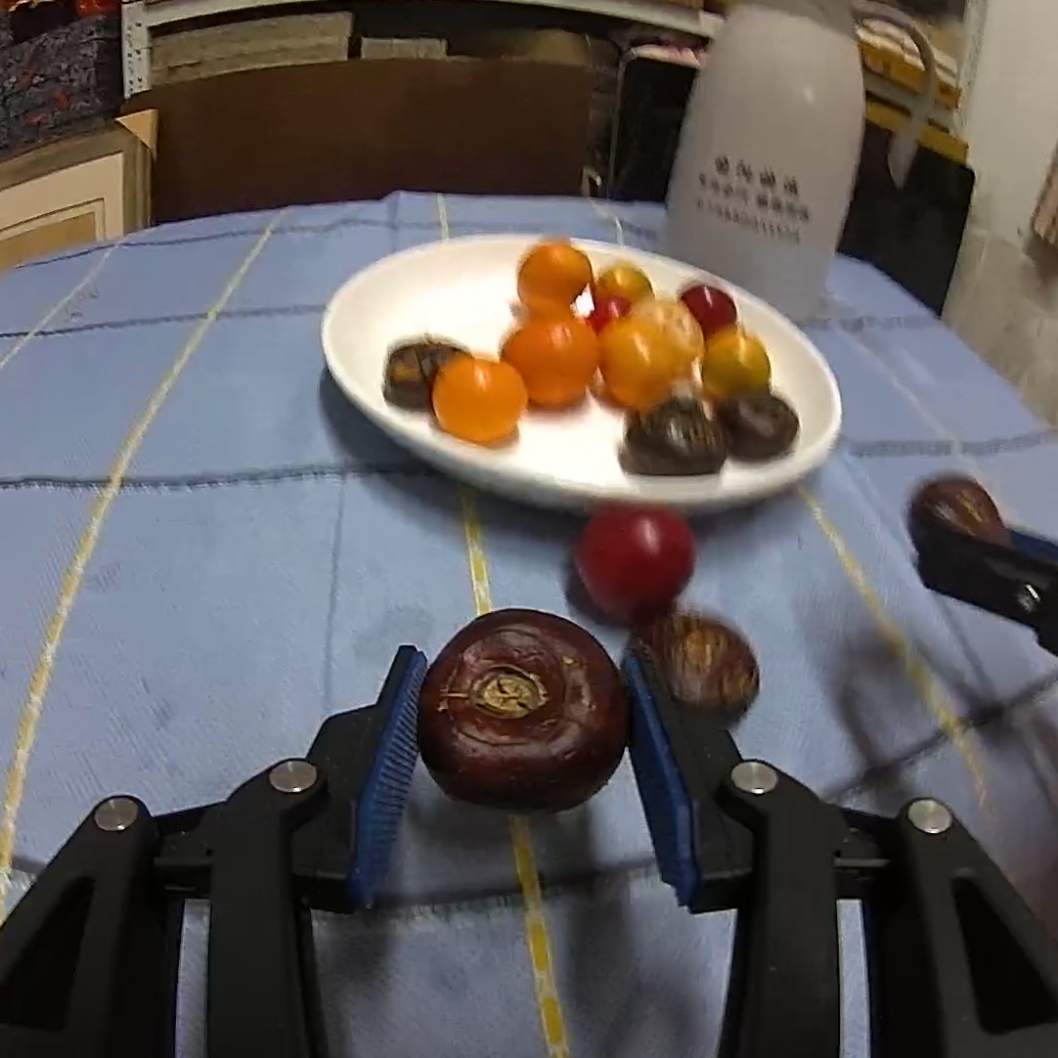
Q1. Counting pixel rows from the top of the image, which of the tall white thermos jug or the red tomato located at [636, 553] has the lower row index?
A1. The tall white thermos jug

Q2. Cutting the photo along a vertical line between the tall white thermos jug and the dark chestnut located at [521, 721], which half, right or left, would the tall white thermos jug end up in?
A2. Right

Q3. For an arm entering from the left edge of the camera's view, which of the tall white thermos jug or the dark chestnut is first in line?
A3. The dark chestnut

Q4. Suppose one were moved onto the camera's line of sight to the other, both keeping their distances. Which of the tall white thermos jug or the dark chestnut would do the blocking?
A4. The dark chestnut

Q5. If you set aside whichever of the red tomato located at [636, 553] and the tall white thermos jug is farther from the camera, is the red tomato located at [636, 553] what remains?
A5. Yes

